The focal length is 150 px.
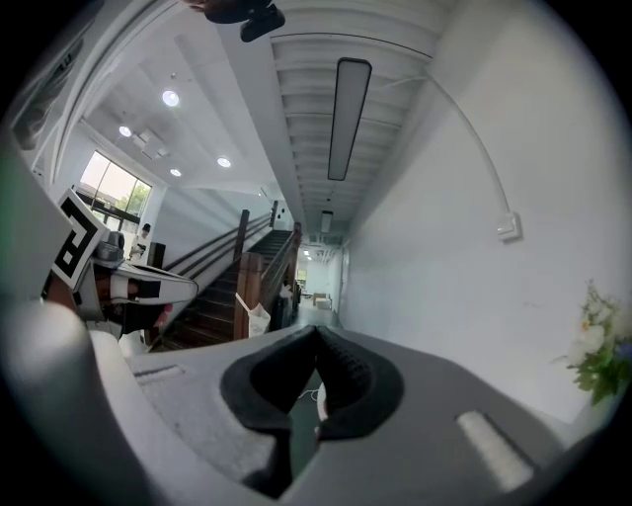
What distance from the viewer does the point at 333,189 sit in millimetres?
2379

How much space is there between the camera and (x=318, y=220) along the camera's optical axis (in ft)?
12.62

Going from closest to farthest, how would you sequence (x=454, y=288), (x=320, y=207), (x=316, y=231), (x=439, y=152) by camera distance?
(x=454, y=288) → (x=439, y=152) → (x=320, y=207) → (x=316, y=231)

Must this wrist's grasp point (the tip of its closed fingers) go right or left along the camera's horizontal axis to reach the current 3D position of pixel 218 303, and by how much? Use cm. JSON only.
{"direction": "left", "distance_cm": 143.6}

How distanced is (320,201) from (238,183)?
478.2 cm

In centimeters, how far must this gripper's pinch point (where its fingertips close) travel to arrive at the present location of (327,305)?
531.4

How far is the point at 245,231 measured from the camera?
350.2cm

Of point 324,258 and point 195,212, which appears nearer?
point 195,212

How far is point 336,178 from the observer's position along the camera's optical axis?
1.54 m

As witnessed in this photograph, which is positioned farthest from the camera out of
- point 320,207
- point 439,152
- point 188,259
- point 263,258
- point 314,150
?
point 320,207

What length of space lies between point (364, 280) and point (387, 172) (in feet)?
4.67

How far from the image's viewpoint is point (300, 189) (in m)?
2.45

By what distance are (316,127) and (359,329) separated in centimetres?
255.0

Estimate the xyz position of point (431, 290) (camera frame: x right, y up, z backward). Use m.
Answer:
(0.660, -0.208, -0.736)

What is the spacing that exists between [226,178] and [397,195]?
6.59m

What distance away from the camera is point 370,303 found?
1725 millimetres

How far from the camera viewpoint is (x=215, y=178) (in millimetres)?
5075

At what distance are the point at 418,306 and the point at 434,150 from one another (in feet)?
3.31

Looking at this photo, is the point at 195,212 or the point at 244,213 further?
the point at 244,213

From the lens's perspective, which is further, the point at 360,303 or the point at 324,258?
the point at 324,258

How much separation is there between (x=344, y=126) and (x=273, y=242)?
383.9 centimetres

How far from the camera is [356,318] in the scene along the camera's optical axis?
7.219ft

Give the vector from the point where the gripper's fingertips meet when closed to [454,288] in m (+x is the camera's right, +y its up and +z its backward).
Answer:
(0.666, -0.109, -0.453)

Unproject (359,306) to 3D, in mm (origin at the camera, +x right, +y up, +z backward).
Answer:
(640, -794, -2142)

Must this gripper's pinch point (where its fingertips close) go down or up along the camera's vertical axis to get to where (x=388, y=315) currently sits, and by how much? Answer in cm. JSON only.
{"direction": "down", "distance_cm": 50.1}

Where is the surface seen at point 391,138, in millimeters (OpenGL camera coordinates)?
(781, 1219, -1252)

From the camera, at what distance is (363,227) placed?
2.37 meters
